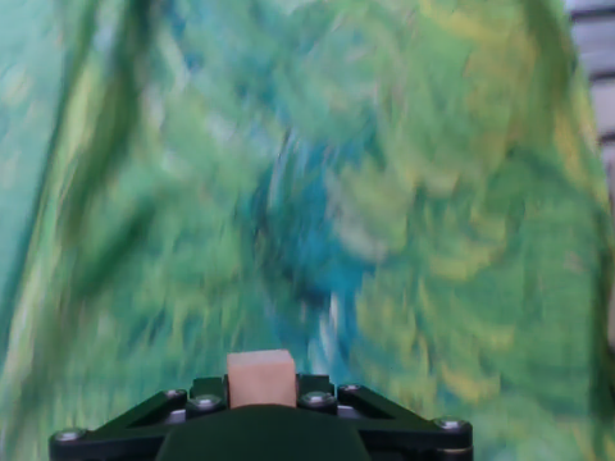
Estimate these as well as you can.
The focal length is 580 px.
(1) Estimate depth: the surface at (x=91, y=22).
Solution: ~0.320m
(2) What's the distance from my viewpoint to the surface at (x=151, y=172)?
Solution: ~0.330m
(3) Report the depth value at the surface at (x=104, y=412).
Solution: ~0.331m
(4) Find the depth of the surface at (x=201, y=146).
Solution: ~0.335m
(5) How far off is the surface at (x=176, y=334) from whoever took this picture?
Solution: ~0.337m
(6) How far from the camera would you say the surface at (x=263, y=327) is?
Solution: ~0.345m
